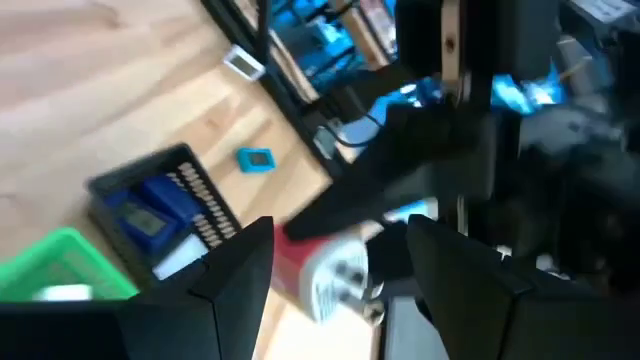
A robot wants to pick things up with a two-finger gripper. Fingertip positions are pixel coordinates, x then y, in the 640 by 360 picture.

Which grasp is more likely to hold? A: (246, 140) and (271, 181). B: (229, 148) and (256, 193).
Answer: A

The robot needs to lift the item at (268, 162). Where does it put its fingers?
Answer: [[250, 145], [260, 178]]

